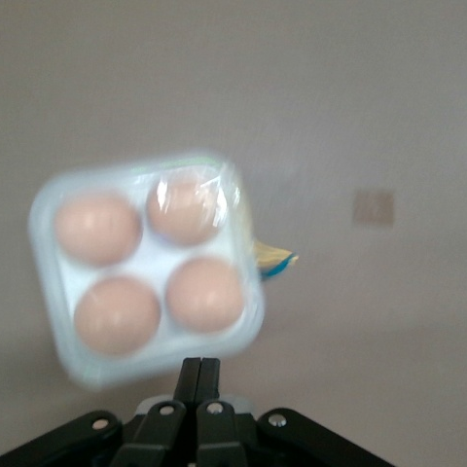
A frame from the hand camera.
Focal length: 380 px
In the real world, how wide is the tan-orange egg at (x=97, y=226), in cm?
Around 4 cm, I'd say.
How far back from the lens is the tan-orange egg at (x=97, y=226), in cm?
Approximately 18 cm.
